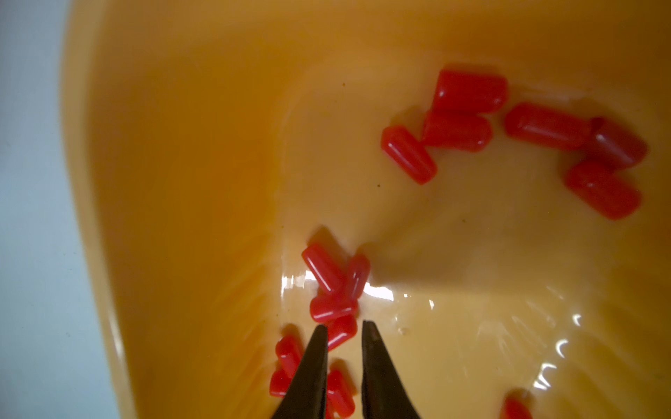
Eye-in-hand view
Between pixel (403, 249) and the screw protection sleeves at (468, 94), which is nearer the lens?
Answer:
screw protection sleeves at (468, 94)
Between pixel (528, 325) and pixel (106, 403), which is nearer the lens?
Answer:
pixel (528, 325)
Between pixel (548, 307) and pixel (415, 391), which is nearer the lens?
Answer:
pixel (548, 307)
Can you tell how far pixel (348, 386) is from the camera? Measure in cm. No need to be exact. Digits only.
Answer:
13
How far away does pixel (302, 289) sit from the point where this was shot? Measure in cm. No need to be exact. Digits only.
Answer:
12
